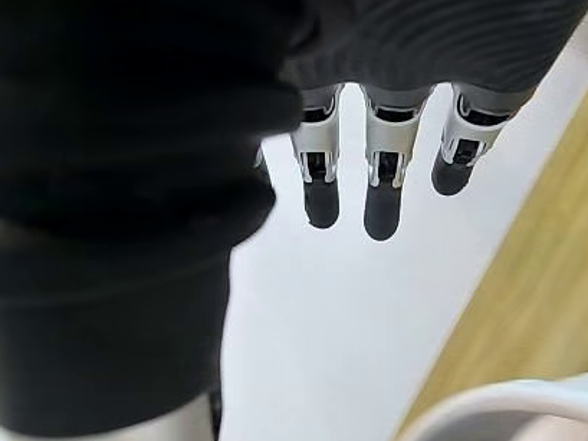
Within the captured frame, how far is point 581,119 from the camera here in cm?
19.4

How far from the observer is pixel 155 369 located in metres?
0.061

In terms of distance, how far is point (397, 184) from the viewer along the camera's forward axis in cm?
15.2

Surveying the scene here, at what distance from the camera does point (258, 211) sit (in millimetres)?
62

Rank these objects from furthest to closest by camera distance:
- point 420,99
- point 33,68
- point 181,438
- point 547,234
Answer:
point 547,234 > point 420,99 > point 181,438 > point 33,68

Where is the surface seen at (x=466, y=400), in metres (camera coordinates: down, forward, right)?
(0.055, 0.126, 0.053)

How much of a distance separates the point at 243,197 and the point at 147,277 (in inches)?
0.61

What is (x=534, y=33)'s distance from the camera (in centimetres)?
6.8

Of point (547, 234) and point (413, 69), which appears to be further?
point (547, 234)

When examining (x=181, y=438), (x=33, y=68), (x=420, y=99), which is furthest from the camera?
(x=420, y=99)

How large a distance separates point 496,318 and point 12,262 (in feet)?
0.687

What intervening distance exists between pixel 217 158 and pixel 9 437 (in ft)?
0.157

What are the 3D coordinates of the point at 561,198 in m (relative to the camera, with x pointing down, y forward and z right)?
(-0.011, 0.195, 0.128)

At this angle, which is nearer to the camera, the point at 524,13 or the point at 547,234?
the point at 524,13

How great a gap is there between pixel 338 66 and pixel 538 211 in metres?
0.167

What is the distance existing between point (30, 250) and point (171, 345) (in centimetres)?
2.1

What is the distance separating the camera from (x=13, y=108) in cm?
4.5

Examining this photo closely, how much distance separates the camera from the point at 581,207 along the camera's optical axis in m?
0.190

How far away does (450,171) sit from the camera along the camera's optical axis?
14.0 cm

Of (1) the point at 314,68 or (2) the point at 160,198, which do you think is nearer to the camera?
(2) the point at 160,198

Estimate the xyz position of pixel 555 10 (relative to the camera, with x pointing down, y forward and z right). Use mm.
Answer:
(-32, 63, 40)

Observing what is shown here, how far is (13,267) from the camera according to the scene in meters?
0.050

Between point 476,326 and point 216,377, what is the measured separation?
0.588ft
